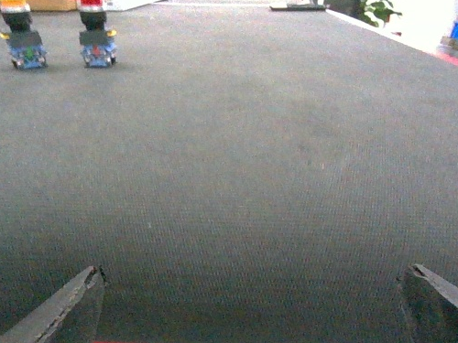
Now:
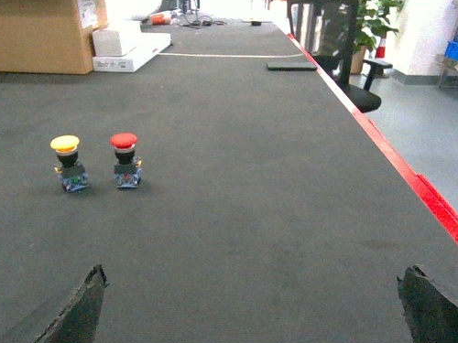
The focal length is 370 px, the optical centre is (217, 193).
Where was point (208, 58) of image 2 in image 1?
[205, 5]
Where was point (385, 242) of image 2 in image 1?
[447, 103]
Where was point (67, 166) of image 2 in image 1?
[16, 31]
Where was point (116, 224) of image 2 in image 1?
[76, 89]
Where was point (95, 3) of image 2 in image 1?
out of view
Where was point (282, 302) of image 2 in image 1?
[313, 146]
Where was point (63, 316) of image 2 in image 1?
on the gripper
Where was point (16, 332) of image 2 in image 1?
on the gripper
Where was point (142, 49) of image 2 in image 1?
out of view
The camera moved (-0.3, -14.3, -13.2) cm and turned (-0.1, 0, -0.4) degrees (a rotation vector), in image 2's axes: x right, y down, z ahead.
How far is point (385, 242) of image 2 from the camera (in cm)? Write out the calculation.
Match in image 1: (447, 103)
Lens distortion: small
With the camera's turn undone = (447, 103) rotated by (0.1, 0, 0.4) degrees = (448, 104)
Disparity in y = 104 - 242 = -138 px
Pixels from centre = 104 - 193 = -89 px
Depth = (focal length * move down - pixels from centre * move ahead) / disparity = (370 * (-14.3) - (-89) * (-13.2)) / (-138) = (-5291 - 1174.8) / (-138) = -6465.8 / (-138) = 46.9 cm
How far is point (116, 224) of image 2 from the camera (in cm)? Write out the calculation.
Match in image 1: (76, 89)
Lens distortion: small
With the camera's turn undone = (76, 89) rotated by (0.1, 0, 0.4) degrees = (77, 87)
Disparity in y = 87 - 224 = -137 px
Pixels from centre = 87 - 193 = -106 px
Depth = (focal length * move down - pixels from centre * move ahead) / disparity = (370 * (-14.3) - (-106) * (-13.2)) / (-137) = (-5291 - 1399.2) / (-137) = -6690.2 / (-137) = 48.8 cm
